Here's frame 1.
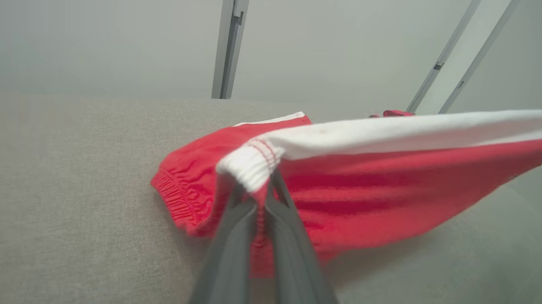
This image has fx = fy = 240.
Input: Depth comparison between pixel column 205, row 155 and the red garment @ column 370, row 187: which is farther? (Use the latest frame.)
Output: Pixel column 205, row 155.
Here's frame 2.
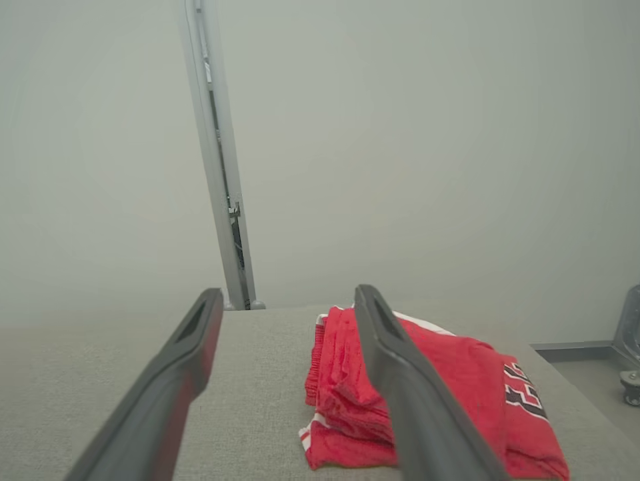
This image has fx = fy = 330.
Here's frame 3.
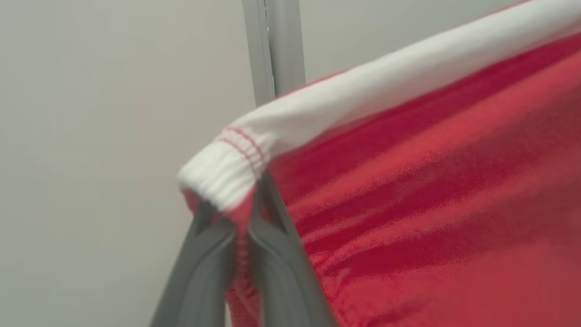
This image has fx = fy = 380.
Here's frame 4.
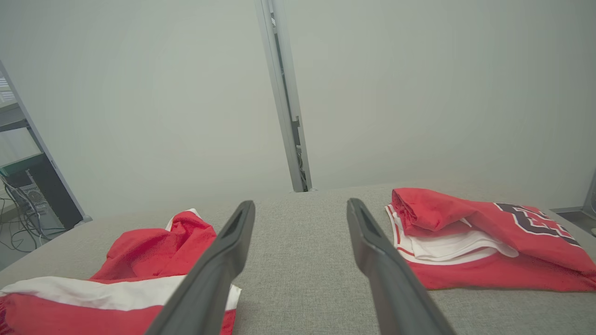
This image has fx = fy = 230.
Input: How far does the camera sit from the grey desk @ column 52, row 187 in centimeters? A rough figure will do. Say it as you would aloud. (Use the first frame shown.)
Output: Twenty centimetres.
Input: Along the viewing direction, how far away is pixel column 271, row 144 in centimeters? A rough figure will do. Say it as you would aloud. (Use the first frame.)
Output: Nine centimetres.
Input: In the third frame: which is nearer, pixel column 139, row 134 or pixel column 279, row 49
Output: Pixel column 139, row 134.
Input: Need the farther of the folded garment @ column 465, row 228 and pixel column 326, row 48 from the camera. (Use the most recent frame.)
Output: Pixel column 326, row 48.
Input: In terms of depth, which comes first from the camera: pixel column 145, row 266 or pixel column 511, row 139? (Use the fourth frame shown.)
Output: Pixel column 145, row 266.
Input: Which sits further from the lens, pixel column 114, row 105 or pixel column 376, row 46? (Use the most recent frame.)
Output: Pixel column 114, row 105.
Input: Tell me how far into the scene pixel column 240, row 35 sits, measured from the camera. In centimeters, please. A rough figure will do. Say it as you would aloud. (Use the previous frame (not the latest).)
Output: Thirty-seven centimetres.
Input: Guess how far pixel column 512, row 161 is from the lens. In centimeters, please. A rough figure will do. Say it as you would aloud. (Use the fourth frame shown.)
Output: Sixty-six centimetres.
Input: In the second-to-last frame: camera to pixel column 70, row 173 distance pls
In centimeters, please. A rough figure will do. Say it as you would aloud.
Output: Thirty-one centimetres.
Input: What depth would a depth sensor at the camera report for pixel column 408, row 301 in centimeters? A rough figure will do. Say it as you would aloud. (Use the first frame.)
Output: Twenty-two centimetres.
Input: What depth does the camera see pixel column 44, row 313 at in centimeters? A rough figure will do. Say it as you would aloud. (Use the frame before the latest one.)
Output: Thirty-three centimetres.
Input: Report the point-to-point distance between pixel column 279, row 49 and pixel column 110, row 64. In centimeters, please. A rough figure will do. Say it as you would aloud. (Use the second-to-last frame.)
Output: Eighteen centimetres.
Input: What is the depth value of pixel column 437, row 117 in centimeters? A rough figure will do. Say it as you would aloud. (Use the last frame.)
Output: Sixty-six centimetres.
